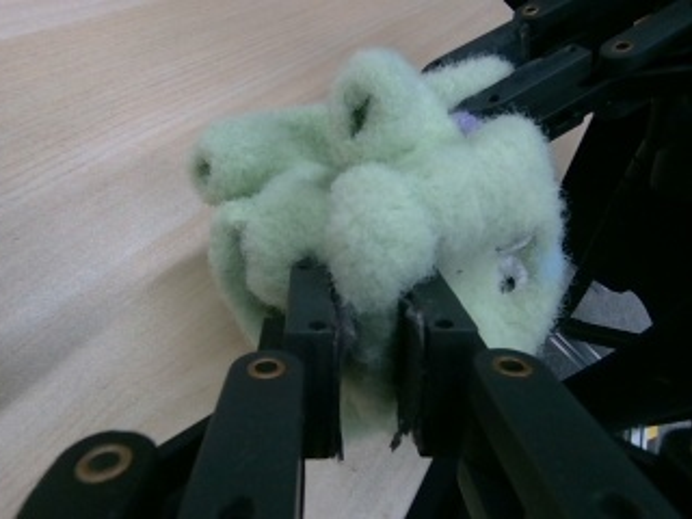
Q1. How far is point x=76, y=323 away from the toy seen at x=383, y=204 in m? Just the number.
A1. 0.09

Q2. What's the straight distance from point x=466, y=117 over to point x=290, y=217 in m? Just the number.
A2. 0.05

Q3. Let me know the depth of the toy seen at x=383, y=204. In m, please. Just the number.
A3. 0.08

